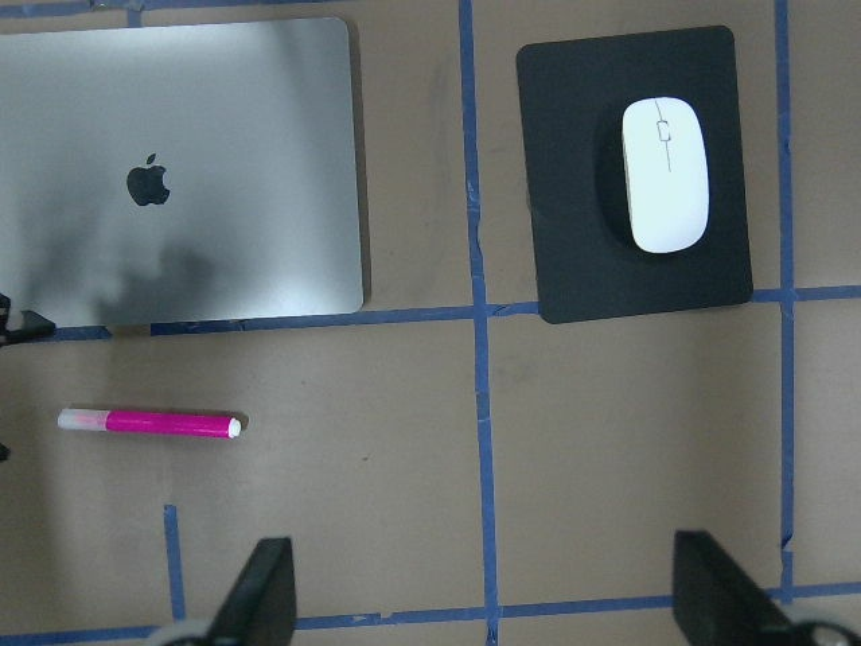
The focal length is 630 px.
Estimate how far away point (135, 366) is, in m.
0.465
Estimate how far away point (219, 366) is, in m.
0.467
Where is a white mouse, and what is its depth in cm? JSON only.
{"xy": [662, 135], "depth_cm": 43.9}
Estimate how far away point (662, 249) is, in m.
0.453
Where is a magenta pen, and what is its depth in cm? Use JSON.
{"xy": [225, 427], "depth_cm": 46.2}
